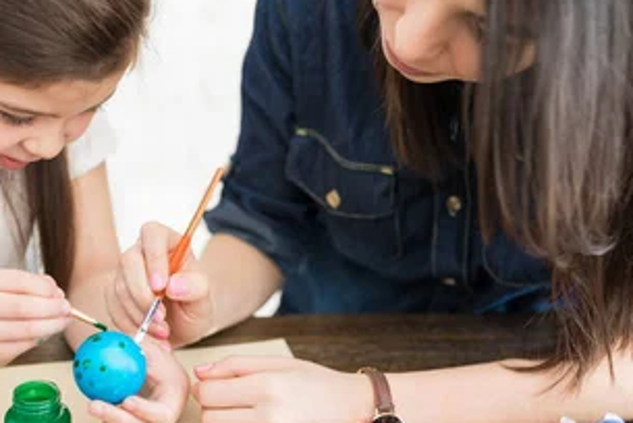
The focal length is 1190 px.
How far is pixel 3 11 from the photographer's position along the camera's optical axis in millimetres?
1016

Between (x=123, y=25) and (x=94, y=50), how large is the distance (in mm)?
36

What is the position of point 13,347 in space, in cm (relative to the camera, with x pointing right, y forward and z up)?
(-26, 100, -12)

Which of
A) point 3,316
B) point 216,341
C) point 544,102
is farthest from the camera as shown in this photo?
point 216,341

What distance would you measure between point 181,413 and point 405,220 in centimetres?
40

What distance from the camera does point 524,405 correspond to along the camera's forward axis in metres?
1.07

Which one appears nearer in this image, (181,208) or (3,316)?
(3,316)

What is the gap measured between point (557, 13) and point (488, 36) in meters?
0.05

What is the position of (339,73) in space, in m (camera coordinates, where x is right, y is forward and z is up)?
(0.02, 1.29, 0.15)

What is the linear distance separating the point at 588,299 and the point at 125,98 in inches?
55.8

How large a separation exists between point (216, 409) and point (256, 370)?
55 millimetres

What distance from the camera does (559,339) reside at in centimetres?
110

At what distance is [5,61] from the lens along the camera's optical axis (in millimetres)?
1028

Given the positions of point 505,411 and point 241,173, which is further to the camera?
point 241,173

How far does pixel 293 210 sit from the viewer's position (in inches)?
54.6

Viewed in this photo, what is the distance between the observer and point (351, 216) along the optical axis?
4.45 feet

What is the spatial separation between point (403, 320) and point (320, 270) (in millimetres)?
250

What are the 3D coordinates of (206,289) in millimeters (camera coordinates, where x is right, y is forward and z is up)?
(-104, 1120, -74)

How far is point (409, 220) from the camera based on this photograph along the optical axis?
134 centimetres

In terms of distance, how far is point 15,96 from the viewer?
105cm

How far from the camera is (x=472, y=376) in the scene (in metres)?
1.09

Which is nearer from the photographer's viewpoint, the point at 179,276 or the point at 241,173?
the point at 179,276

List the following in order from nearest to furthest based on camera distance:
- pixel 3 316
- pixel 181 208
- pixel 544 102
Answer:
pixel 544 102, pixel 3 316, pixel 181 208
